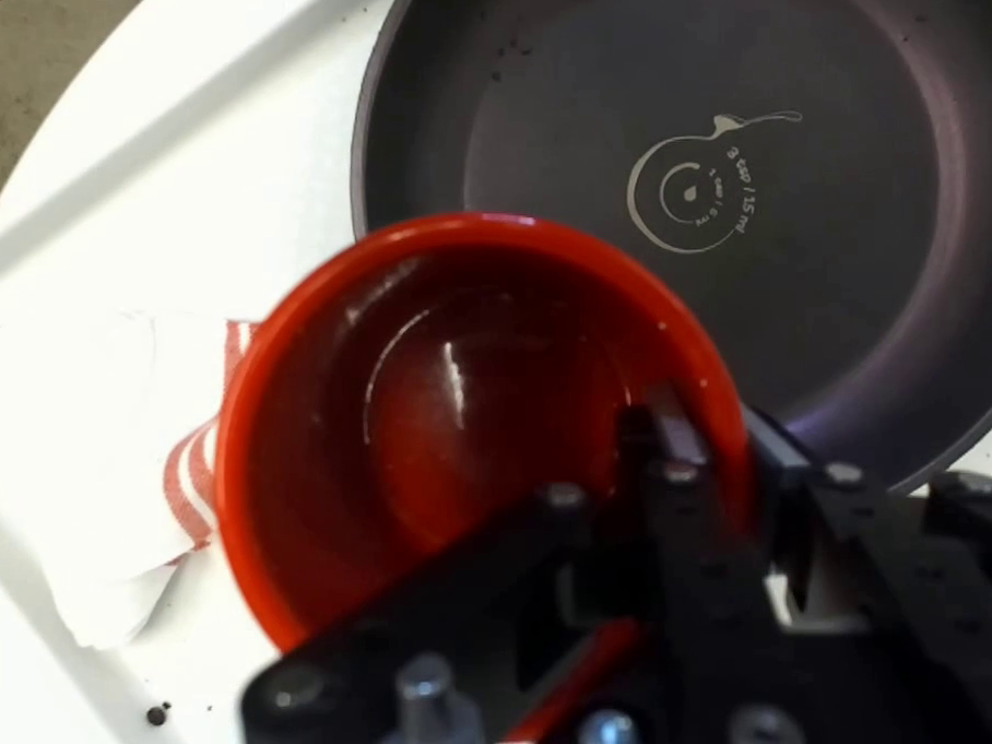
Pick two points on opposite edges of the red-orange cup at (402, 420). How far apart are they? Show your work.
Real size ≈ 9.2 cm
Endpoints: (216, 472), (706, 337)
Size in the image = √((706 − 216)² + (472 − 337)²) = 508 px
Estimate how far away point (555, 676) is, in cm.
12.0
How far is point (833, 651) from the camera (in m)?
0.09
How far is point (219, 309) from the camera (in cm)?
41.4
